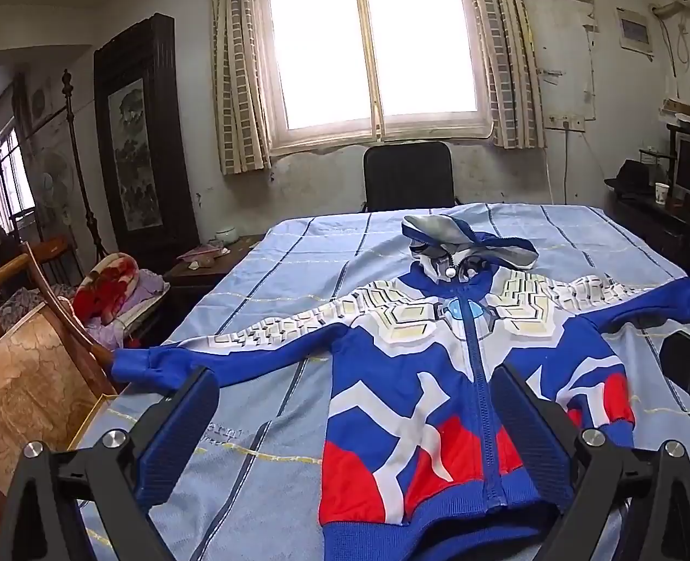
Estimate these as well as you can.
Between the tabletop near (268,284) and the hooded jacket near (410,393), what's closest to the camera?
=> the hooded jacket
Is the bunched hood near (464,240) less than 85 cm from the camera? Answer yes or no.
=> yes
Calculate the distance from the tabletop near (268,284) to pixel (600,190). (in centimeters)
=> 181.0 cm
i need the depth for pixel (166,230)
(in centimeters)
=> 169.4 cm
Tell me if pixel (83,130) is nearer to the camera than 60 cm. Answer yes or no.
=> no
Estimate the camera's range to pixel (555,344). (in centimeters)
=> 34.3 cm
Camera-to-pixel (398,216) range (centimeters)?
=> 88.9 cm
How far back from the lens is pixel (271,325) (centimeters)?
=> 49.0 cm
